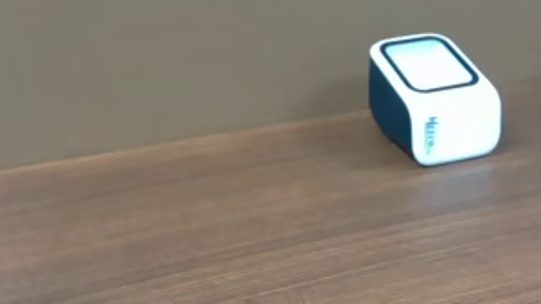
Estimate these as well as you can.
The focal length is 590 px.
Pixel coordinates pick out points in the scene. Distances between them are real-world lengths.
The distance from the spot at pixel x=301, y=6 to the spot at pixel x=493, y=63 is 10 in.
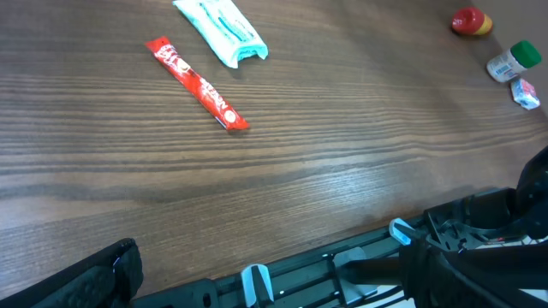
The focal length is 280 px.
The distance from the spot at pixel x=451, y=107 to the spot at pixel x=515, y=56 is 10 in.
